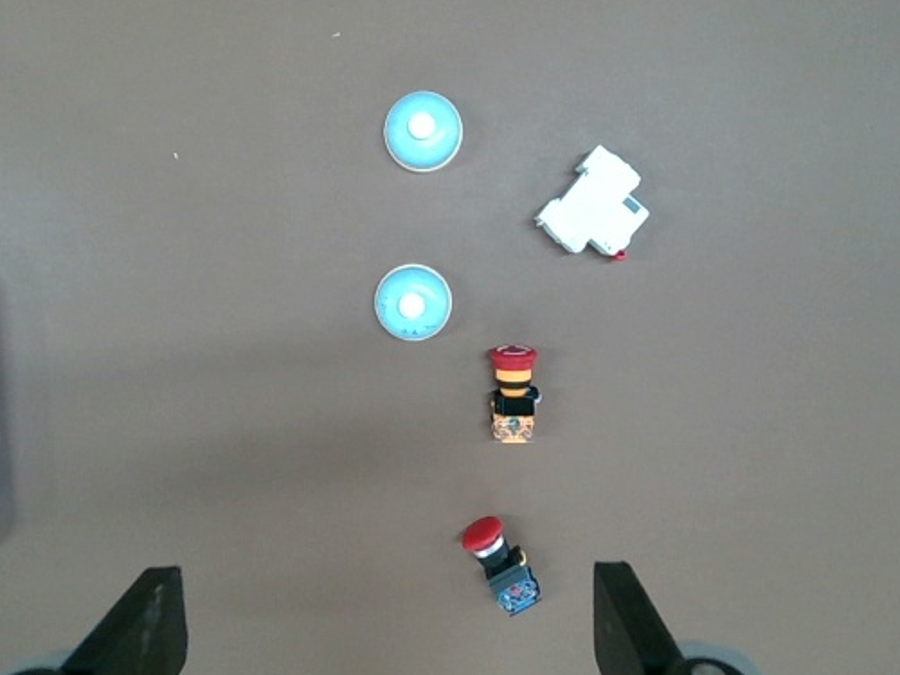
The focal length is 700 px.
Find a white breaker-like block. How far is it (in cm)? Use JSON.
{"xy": [600, 213], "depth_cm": 54.6}
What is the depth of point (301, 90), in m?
0.576
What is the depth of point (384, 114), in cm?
57.7
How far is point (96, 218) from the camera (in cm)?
59.1
